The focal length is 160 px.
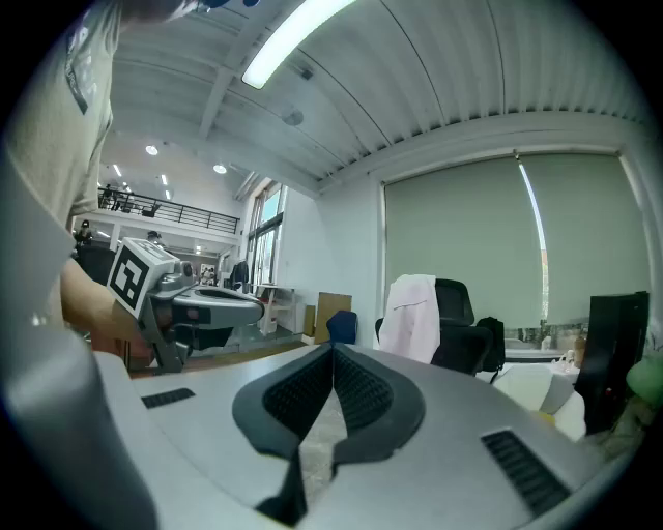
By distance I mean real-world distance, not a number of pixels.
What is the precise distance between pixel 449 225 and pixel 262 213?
5995 millimetres

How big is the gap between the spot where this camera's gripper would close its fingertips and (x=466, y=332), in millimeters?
653

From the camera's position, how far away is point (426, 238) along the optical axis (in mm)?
1643

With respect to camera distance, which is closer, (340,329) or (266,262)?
(340,329)

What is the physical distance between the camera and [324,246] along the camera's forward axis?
2482mm

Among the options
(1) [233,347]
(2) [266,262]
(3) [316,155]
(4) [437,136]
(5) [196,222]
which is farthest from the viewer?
(5) [196,222]

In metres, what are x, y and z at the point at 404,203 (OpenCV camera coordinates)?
(0.925, -0.804, 1.859)

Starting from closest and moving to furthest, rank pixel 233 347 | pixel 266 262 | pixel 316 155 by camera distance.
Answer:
pixel 233 347, pixel 316 155, pixel 266 262

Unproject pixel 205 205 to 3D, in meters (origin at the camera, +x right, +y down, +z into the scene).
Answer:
(-5.559, -2.611, 5.493)

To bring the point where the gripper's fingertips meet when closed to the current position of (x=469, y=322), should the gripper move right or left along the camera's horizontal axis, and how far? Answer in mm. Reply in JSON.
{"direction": "right", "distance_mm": 532}

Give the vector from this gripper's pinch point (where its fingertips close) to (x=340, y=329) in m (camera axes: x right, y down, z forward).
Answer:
(0.091, 0.709, 1.667)

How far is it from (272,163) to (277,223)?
2450 millimetres

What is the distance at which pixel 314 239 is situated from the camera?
2.684 metres

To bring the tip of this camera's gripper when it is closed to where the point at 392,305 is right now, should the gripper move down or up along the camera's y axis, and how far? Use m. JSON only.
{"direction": "down", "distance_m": 0.117}

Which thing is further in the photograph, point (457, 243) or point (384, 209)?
point (384, 209)

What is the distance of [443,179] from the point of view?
4.982 ft

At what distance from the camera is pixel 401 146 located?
161.1 cm

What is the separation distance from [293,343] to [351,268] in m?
1.436

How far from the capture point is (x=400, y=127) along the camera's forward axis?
1404 mm

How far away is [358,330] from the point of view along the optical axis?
1.870 metres

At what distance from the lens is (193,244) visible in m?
6.125

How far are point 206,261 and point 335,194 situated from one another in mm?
7863

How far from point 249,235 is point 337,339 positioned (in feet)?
19.621

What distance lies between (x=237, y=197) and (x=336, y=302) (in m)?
7.403

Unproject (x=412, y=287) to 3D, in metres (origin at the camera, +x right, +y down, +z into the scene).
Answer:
(0.319, 0.088, 0.586)

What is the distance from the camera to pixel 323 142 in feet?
5.819

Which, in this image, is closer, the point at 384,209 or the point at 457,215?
the point at 457,215
